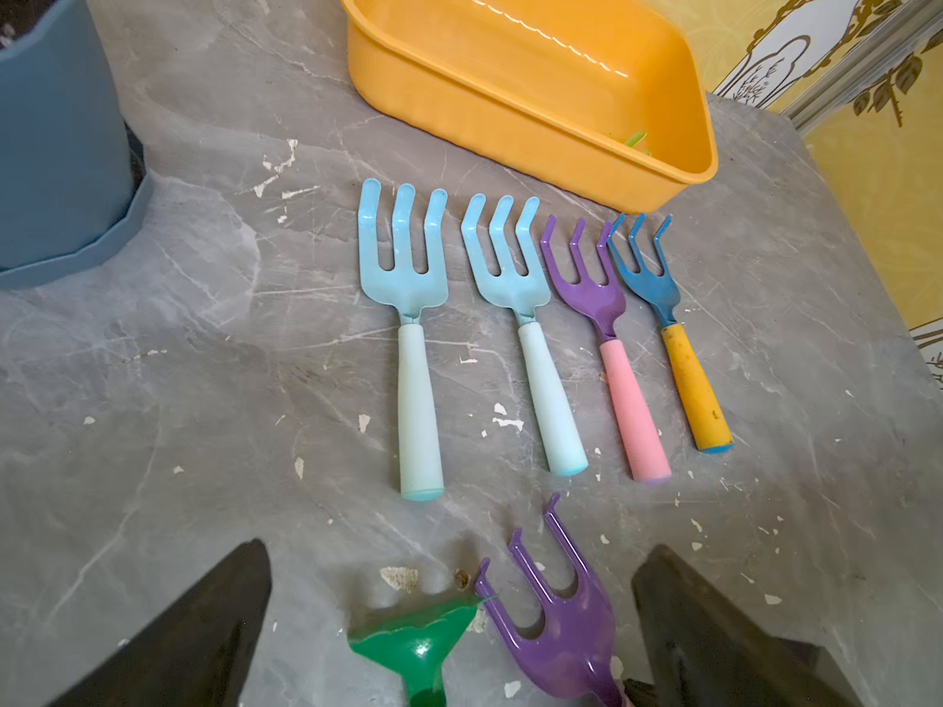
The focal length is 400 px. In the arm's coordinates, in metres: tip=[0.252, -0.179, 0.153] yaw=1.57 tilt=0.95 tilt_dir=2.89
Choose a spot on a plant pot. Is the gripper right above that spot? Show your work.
Plant pot: pixel (13, 192)
Where the gripper would land: (361, 552)
Error right in the image ≈ -0.167 m
Error up in the image ≈ 0.129 m
Image right, in the arm's axes = (cos(yaw), sin(yaw)) = (cos(1.57), sin(1.57)) = (0.001, 1.000)
Image up, in the arm's axes = (-sin(yaw), cos(yaw)) = (-1.000, 0.001)
Move = error right × image right + error up × image up = -0.167 × (0.001, 1.000) + 0.129 × (-1.000, 0.001) = (-0.129, -0.167) m
Target = tip + move = (0.252, -0.179) + (-0.129, -0.167) = (0.123, -0.346) m
Distance to move = √((-0.129)² + (-0.167)²) = 0.211 m
Lined up (within 0.02 m)? 0.211 ≥ 0.02, so no
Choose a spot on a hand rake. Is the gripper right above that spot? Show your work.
Hand rake: pixel (402, 288)
Where the gripper would land: (361, 552)
Error right in the image ≈ 0.014 m
Error up in the image ≈ 0.160 m
Image right, in the arm's axes = (cos(yaw), sin(yaw)) = (cos(1.57), sin(1.57)) = (0.001, 1.000)
Image up, in the arm's axes = (-sin(yaw), cos(yaw)) = (-1.000, 0.001)
Move = error right × image right + error up × image up = 0.014 × (0.001, 1.000) + 0.160 × (-1.000, 0.001) = (-0.160, 0.014) m
Target = tip + move = (0.252, -0.179) + (-0.160, 0.014) = (0.092, -0.165) m
Distance to move = √((-0.160)² + 0.014²) = 0.161 m
Lined up (within 0.02 m)? 0.161 ≥ 0.02, so no
